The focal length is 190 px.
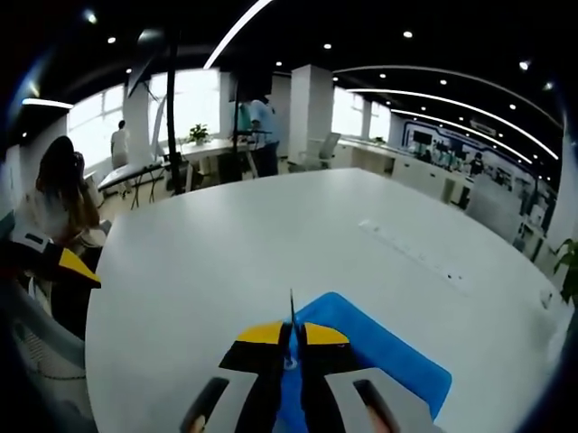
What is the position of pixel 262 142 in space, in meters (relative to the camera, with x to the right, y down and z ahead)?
(-0.303, -0.907, 1.836)

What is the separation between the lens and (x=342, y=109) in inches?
157.65

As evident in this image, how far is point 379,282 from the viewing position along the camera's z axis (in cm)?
26.5

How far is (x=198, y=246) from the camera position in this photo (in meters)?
0.320

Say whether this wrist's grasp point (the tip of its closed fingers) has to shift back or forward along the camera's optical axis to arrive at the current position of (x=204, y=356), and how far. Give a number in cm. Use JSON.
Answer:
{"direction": "forward", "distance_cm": 3.0}

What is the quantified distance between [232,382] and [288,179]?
702 millimetres

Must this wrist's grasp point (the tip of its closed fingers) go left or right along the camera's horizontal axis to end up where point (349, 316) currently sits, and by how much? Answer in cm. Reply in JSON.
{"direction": "right", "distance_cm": 5.2}

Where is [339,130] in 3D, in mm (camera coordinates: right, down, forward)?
(1192, -2493, 4227)

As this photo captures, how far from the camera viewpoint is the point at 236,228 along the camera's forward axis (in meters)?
0.381

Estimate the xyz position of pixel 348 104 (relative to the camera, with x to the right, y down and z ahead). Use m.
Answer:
(1.458, -3.237, 3.999)

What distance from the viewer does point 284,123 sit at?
3.908 m

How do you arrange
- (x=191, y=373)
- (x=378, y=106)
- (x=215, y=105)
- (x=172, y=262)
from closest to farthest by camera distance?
(x=191, y=373) < (x=172, y=262) < (x=215, y=105) < (x=378, y=106)

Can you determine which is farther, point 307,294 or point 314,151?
point 314,151

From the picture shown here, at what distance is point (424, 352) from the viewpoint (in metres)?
0.155

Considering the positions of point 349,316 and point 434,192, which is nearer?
point 349,316

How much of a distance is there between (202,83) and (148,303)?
4.470m

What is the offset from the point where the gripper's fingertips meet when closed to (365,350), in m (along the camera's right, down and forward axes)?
(0.071, 0.062, 0.032)

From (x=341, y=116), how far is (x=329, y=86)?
1.441 meters

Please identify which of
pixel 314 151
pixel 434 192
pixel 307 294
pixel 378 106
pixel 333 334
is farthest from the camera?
pixel 378 106

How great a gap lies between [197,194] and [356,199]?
49.7 centimetres

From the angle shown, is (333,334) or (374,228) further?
(374,228)

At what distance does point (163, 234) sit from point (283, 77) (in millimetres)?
4621

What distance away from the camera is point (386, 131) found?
4853 mm

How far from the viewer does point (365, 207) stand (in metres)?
0.515

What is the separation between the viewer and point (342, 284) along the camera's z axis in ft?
0.861

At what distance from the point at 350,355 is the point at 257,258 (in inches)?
10.04

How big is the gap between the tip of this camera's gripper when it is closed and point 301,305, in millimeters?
109
